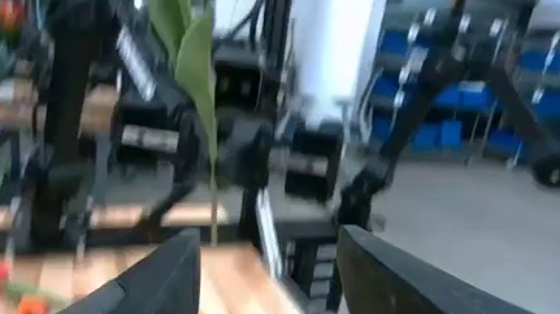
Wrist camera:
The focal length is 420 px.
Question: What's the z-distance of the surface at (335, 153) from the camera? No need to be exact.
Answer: 361mm

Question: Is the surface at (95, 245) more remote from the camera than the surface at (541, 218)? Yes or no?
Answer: no

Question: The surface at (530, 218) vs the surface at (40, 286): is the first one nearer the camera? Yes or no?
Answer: no

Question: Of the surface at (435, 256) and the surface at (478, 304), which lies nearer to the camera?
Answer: the surface at (478, 304)

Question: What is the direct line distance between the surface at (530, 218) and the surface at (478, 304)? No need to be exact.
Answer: 4722mm

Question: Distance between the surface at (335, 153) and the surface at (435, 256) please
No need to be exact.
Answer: 2934mm

